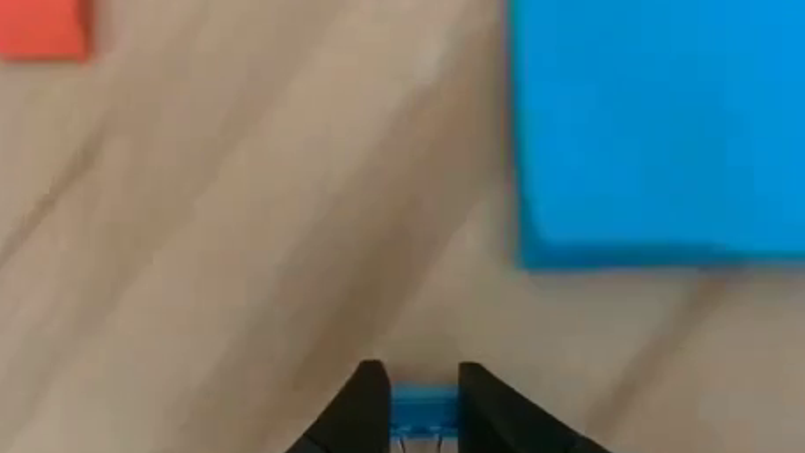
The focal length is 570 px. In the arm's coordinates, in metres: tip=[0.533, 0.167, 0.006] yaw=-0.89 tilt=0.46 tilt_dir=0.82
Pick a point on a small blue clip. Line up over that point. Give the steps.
Small blue clip: at (413, 402)
Spot straight below the gripper: (416, 385)
Gap right in the picture ≈ 0.000 m
Gap up in the picture ≈ -0.004 m
Picture right, in the arm's axes = (cos(yaw), sin(yaw)) = (cos(-0.89), sin(-0.89)) = (0.629, -0.777)
Picture up, in the arm's axes = (-sin(yaw), cos(yaw)) = (0.777, 0.629)
Move = gap right × picture right + gap up × picture up = 0.000 × (0.629, -0.777) + (-0.004) × (0.777, 0.629) = (-0.003, -0.003) m
New position = tip + move = (0.533, 0.167) + (-0.003, -0.003) = (0.530, 0.164) m
Distance to move = √((-0.003)² + (-0.003)²) = 0.004 m
Lined up to begin with (within 0.02 m)? 0.004 < 0.02, so yes
